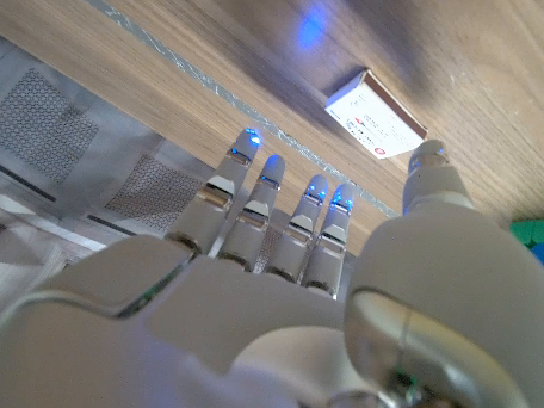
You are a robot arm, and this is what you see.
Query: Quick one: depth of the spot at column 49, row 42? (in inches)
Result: It's about 13.7 in away.
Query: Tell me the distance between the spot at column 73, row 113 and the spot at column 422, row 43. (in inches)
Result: 20.0 in
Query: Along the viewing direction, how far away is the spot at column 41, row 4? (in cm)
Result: Roughly 27.4 cm from the viewpoint.
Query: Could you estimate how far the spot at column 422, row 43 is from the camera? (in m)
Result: Close to 0.117 m.
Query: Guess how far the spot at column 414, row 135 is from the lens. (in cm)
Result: 15.5 cm.
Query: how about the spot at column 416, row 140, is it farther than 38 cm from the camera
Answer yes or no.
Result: No
